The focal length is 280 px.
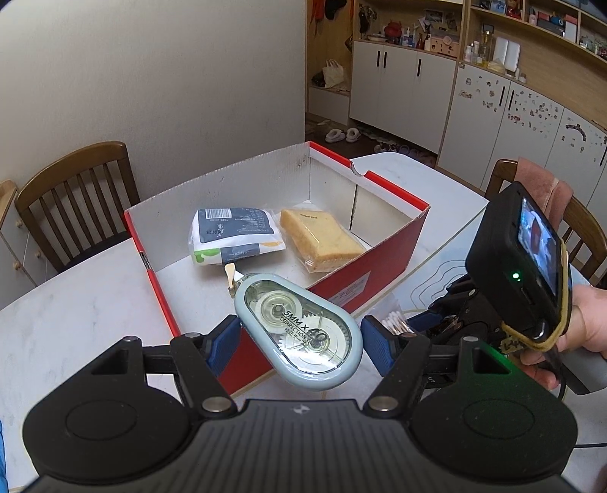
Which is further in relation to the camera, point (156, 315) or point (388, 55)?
point (388, 55)

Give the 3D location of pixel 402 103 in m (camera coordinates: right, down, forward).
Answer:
(0.831, -1.219, 1.980)

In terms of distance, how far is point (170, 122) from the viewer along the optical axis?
0.895 metres

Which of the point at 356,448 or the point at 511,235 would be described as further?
the point at 511,235

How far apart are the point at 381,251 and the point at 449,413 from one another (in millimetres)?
210

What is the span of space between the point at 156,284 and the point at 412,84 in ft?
7.577

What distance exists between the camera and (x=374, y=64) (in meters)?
1.970

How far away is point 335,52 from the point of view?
2315mm

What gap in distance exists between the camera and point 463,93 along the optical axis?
1526mm

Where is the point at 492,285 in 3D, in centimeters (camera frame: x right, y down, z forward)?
(10.6, 1.8, 13.0)

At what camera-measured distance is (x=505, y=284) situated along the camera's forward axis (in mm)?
122

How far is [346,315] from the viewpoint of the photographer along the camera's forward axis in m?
0.147

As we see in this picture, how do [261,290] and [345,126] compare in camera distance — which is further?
[345,126]

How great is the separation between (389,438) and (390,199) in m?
0.306

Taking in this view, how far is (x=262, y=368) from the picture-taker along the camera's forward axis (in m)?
0.250

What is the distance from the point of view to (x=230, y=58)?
87.9 centimetres

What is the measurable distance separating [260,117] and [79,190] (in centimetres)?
79.9

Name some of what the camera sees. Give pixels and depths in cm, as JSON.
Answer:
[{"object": "pale blue correction tape dispenser", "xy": [298, 334], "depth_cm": 14.2}, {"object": "tissue pack", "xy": [235, 235], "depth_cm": 32.7}, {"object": "red cardboard box", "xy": [379, 261], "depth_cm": 26.8}, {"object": "white marble-look table", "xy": [76, 310], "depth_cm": 30.0}]
